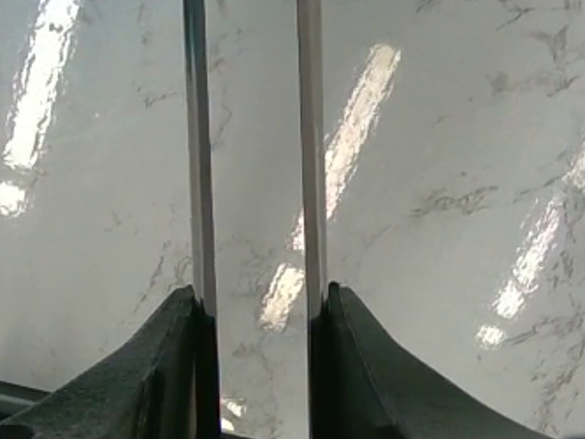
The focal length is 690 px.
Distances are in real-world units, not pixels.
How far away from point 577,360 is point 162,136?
0.241 metres

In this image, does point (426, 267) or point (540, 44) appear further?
point (426, 267)

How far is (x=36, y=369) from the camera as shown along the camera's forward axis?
0.318m

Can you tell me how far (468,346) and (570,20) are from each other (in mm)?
160

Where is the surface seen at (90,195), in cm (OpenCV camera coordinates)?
(-8.5, -1.0, 28.7)

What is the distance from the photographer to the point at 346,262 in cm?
31.7

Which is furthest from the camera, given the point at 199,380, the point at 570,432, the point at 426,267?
the point at 570,432

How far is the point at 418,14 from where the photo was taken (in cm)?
27.5

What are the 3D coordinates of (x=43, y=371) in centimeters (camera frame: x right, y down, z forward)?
(-11.7, 7.1, 31.8)

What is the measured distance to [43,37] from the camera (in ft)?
0.847

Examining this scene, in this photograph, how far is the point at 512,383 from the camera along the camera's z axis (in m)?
0.361

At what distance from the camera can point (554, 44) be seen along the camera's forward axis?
289 millimetres

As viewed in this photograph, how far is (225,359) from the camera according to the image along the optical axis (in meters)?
0.329

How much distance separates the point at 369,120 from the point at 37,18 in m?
0.137

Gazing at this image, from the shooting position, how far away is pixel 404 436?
7.1 cm

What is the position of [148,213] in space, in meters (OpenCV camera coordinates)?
(-0.062, -0.003, 0.294)

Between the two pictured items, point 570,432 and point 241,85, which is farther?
point 570,432

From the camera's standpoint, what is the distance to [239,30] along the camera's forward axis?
26.8cm

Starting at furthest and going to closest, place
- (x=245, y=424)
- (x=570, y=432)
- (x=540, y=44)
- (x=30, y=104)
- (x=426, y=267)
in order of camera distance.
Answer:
(x=570, y=432) > (x=245, y=424) > (x=426, y=267) > (x=540, y=44) > (x=30, y=104)

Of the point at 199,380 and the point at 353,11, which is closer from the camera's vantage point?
the point at 199,380

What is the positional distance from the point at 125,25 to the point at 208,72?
36 millimetres

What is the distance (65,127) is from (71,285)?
7.3 cm
